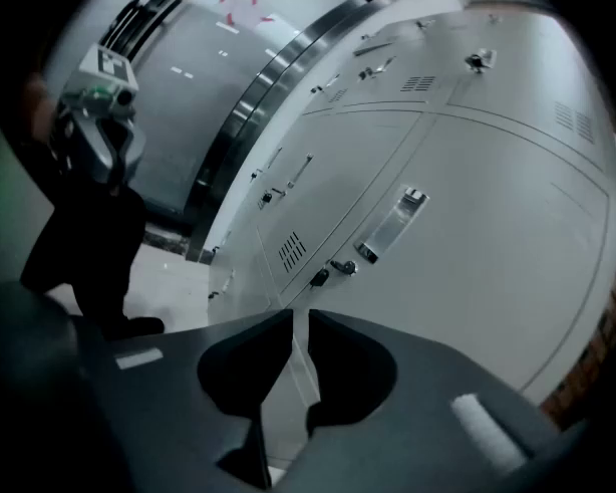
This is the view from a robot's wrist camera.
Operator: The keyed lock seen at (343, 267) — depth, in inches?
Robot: approximately 8.2 in
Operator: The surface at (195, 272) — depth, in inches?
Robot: approximately 26.8 in
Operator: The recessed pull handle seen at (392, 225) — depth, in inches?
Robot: approximately 7.2 in
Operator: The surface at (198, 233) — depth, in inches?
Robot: approximately 25.8 in
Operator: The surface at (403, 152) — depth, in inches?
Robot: approximately 7.5 in
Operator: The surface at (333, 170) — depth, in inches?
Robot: approximately 11.5 in
